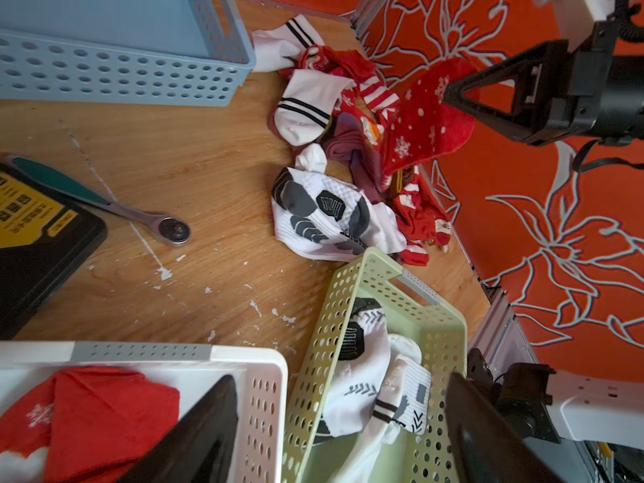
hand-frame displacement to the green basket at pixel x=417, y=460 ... right: 3.9 inches, down: 12.4 inches, forward: 4.9 inches
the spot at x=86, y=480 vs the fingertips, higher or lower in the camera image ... lower
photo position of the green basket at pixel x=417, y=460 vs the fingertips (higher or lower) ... lower
